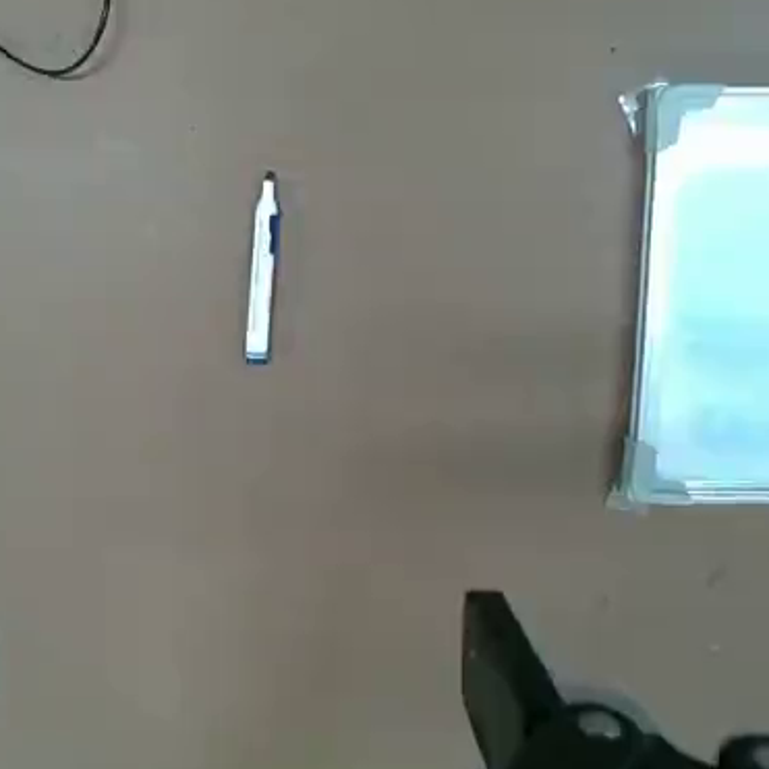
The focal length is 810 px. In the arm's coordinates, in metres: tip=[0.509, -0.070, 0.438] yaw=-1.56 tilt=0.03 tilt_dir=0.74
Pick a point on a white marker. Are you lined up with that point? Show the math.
White marker: at (268, 214)
Going straight down, the gripper lands at: (285, 348)
Gap right in the image ~ -0.012 m
Gap up in the image ~ 0.096 m
Image right, in the arm's axes = (cos(yaw), sin(yaw)) = (cos(-1.56), sin(-1.56)) = (0.011, -1.000)
Image up, in the arm's axes = (-sin(yaw), cos(yaw)) = (1.000, 0.011)
Move = gap right * image right + gap up * image up = -0.012 * (0.011, -1.000) + 0.096 * (1.000, 0.011) = (0.096, 0.013) m
Goal = tip + move = (0.509, -0.070) + (0.096, 0.013) = (0.605, -0.057) m
Distance to move = sqrt(0.096**2 + 0.013**2) = 0.097 m
Lined up (within 0.02 m)? 0.097 >= 0.02, so no
